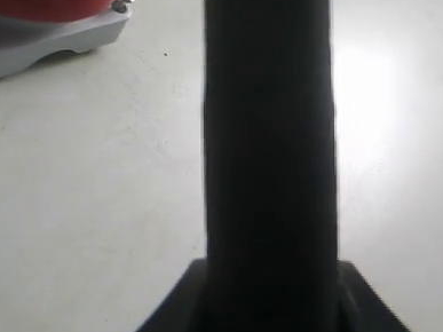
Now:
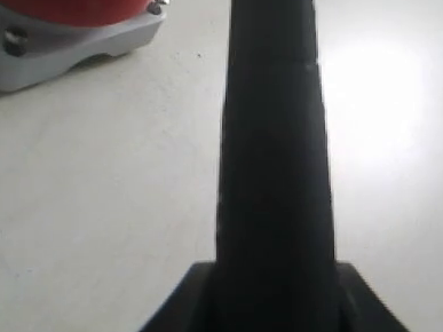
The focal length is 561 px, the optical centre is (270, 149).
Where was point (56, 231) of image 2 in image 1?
[17, 225]
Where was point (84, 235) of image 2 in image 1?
[45, 229]
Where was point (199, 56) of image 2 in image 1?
[165, 55]
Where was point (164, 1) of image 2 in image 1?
[129, 0]
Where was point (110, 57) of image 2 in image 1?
[74, 54]
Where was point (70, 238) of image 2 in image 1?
[31, 232]
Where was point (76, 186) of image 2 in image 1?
[38, 180]
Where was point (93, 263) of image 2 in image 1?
[54, 257]
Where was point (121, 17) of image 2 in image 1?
[85, 14]
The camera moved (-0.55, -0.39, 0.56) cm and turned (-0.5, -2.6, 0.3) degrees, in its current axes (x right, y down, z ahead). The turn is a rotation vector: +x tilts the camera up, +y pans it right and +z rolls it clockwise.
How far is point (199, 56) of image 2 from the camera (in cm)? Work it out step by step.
In image 1: (165, 55)
Lens distortion: small
With the camera's turn undone = (165, 55) rotated by (0.5, 2.6, -0.3) degrees = (191, 51)
Disparity in x = 191 − 199 = -8 px, too small to triangulate
Estimated depth ≈ 30.8 cm
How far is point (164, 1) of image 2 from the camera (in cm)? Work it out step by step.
In image 1: (129, 0)
Lens distortion: small
With the camera's turn undone = (129, 0) rotated by (0.5, 2.6, -0.3) degrees = (155, -3)
Disparity in x = 155 − 164 = -9 px, too small to triangulate
Estimated depth ≈ 26.2 cm
